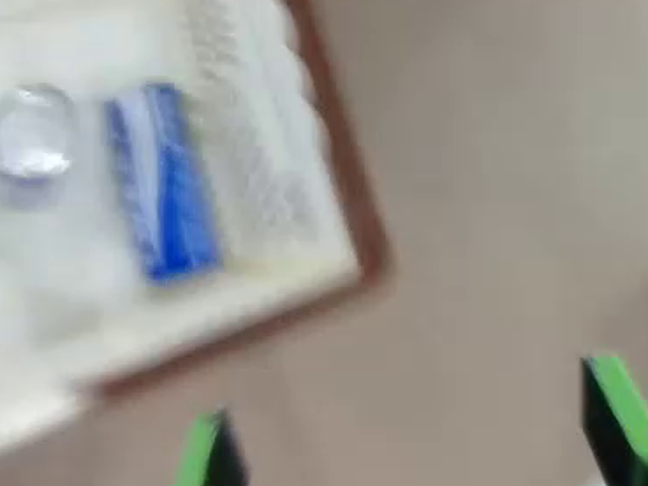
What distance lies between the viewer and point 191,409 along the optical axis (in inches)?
17.73

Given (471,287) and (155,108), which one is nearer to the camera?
(155,108)

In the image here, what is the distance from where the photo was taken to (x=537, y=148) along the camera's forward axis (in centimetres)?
63.5

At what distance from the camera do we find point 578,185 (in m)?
0.662

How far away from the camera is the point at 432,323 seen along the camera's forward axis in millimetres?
558

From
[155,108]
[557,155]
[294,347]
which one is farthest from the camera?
[557,155]

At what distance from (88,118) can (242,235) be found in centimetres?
13.9

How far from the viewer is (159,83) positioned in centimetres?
40.9

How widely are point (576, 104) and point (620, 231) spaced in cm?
16.0

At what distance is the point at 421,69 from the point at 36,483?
0.472m

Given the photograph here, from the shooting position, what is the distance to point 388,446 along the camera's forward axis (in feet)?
1.735

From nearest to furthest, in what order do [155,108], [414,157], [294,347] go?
[155,108] < [294,347] < [414,157]

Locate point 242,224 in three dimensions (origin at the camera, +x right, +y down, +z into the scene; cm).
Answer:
(-5.4, -1.2, 42.0)

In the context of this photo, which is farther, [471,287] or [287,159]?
[471,287]

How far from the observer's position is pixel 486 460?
1.905 feet

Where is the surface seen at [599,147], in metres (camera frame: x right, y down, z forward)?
(0.318, -0.108, 0.684)

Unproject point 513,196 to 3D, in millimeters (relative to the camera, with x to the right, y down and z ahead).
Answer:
(187, -45, 613)

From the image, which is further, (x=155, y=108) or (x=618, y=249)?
(x=618, y=249)

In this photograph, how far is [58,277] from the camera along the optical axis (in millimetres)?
413

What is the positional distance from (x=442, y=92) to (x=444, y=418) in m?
0.302

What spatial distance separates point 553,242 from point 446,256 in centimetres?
14.6

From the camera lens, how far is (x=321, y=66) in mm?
290

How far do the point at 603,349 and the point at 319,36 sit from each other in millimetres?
542
